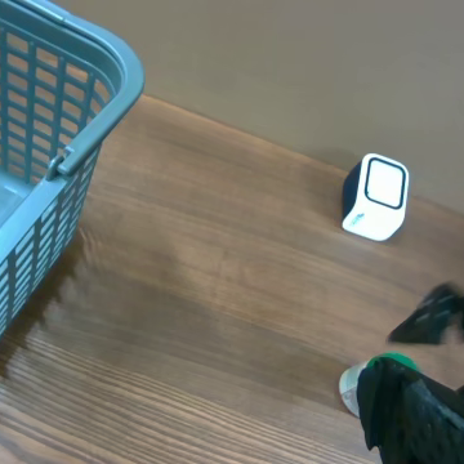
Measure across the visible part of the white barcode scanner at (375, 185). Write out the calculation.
Actual span ~ 14.4 cm
Endpoints: (370, 238), (379, 155)
Span in the image = sqrt((379 - 370)**2 + (238 - 155)**2) = 83 px
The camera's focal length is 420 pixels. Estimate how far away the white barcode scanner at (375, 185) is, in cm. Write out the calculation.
Distance = focal length * actual span / span in the image = 420 * 14.4 / 83 = 72.9 cm
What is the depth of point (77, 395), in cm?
47.8
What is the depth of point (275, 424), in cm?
51.3
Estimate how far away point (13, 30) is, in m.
0.415
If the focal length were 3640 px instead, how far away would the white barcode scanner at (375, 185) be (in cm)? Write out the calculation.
Distance = focal length * actual span / span in the image = 3640 * 14.4 / 83 = 631.5 cm
